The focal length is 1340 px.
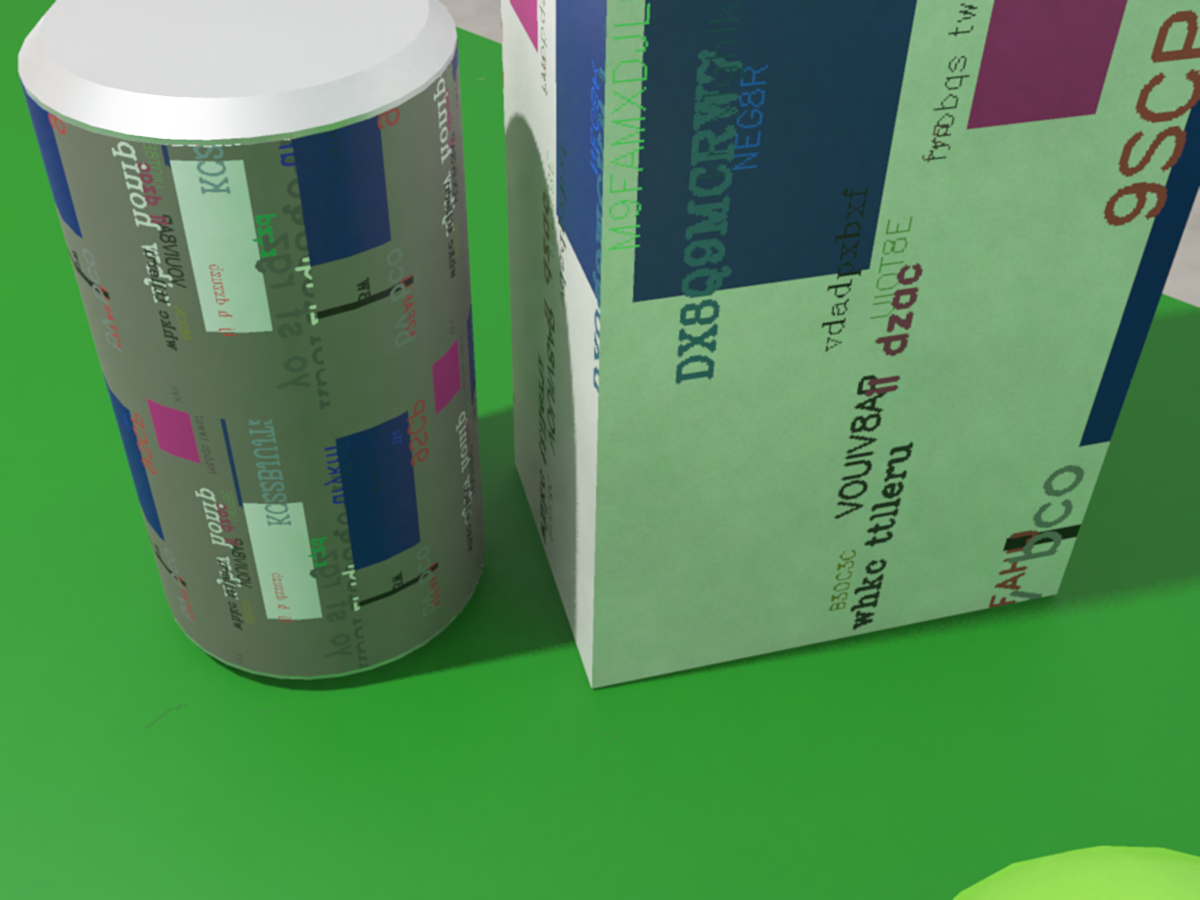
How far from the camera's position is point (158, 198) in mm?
189

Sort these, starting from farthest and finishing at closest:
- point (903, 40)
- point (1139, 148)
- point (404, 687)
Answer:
point (404, 687), point (1139, 148), point (903, 40)

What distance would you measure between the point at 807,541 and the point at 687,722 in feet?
0.137

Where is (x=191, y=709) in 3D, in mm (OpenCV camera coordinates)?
(-78, 50, 256)

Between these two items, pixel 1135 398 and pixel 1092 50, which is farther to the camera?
pixel 1135 398

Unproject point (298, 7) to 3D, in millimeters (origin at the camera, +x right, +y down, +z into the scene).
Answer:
(-47, -68, 206)

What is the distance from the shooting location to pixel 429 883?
22.9cm

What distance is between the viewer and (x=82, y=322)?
35.0 cm

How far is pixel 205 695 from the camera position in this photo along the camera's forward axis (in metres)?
0.258

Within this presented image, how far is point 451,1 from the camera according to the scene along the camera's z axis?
2.287 meters

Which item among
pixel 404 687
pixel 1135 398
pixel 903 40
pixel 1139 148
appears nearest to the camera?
pixel 903 40

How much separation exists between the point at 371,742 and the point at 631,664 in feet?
0.169

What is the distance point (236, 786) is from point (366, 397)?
0.079 m

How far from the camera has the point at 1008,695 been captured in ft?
0.859

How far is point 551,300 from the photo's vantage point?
237 millimetres

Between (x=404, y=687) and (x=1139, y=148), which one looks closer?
(x=1139, y=148)

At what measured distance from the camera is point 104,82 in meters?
0.186

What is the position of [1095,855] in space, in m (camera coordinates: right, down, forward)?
(0.063, 0.051, 0.170)

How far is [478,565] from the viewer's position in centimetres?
27.4

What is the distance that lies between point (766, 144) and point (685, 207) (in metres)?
0.015

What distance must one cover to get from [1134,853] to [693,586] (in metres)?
0.098

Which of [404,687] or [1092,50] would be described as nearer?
[1092,50]

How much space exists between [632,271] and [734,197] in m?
0.018
